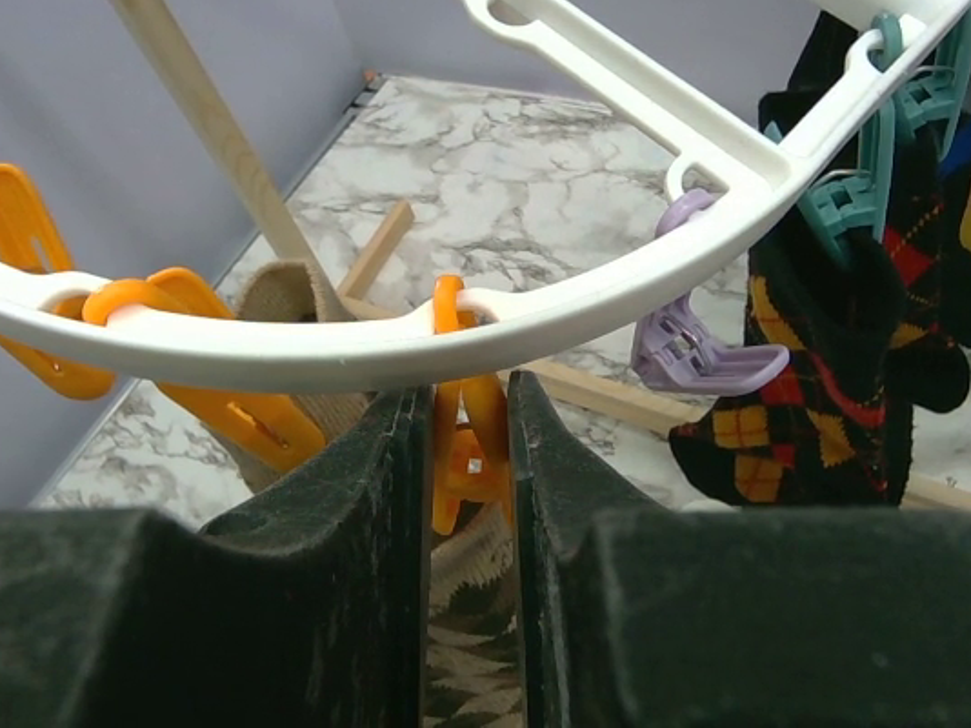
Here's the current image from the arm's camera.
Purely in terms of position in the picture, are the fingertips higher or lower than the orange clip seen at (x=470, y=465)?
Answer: higher
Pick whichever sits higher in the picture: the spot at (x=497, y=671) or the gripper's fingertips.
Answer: the gripper's fingertips
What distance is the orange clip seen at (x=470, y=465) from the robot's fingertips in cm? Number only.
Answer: 1.6
